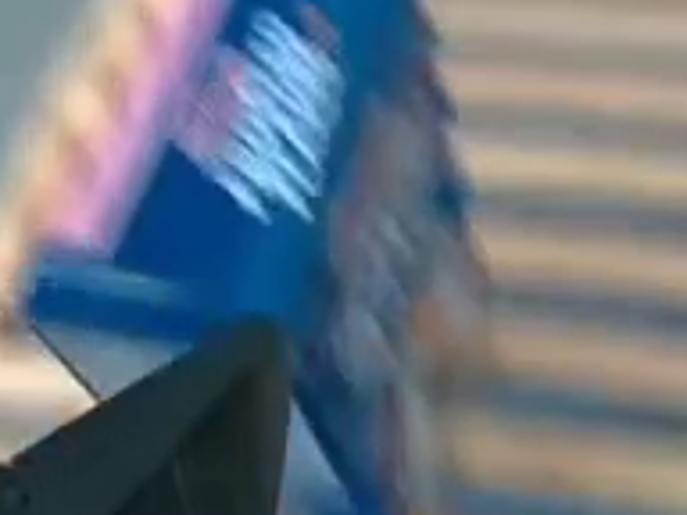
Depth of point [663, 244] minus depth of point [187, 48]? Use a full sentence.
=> Seen from the camera, point [663, 244] lies further off than point [187, 48] by about 10 centimeters.
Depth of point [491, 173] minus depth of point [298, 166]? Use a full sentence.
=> Seen from the camera, point [491, 173] lies further off than point [298, 166] by about 14 centimeters.
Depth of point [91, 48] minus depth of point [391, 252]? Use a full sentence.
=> Seen from the camera, point [91, 48] lies further off than point [391, 252] by about 17 centimeters.
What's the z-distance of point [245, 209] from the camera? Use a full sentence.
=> The distance between the lens and point [245, 209] is 17 centimeters.
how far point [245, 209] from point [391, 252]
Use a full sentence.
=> In the real scene, point [245, 209] and point [391, 252] are separated by 4 centimeters, point to point.
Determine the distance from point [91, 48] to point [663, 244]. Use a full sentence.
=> The distance of point [91, 48] from point [663, 244] is about 19 centimeters.
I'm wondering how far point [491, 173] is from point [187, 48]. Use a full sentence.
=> distance from point [187, 48] to point [491, 173] is roughly 14 centimeters
